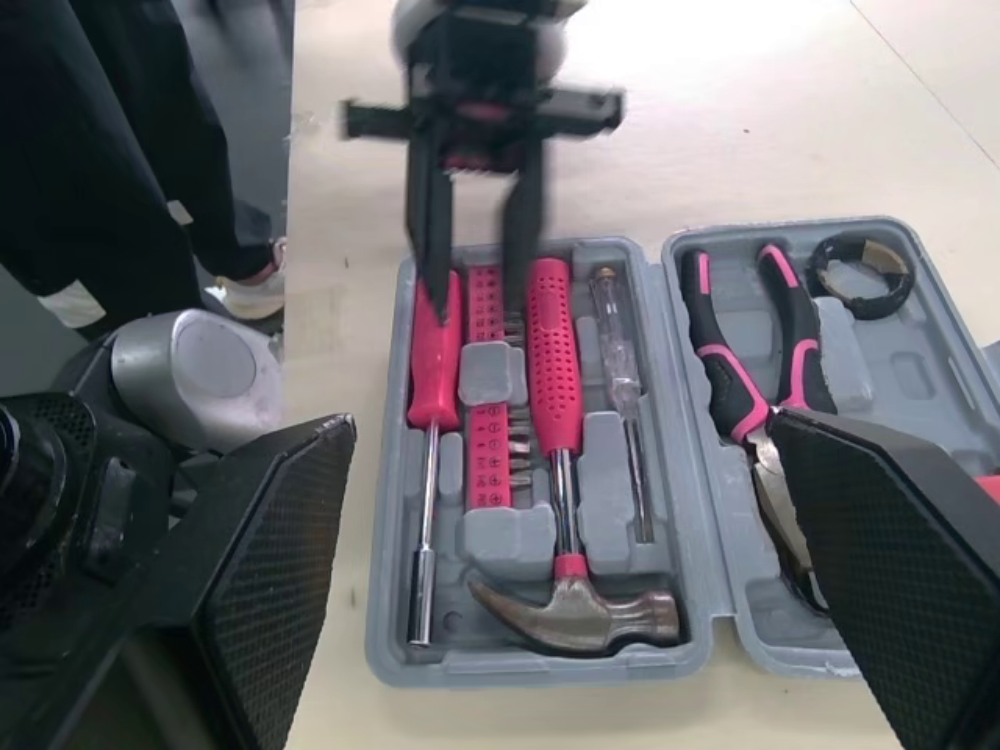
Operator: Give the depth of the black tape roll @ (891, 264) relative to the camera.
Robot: around 28.2 centimetres
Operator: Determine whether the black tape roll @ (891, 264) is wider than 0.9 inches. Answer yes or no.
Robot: yes
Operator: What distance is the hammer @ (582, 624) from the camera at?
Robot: around 21.1 centimetres
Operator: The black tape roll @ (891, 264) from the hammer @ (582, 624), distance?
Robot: around 21.6 centimetres
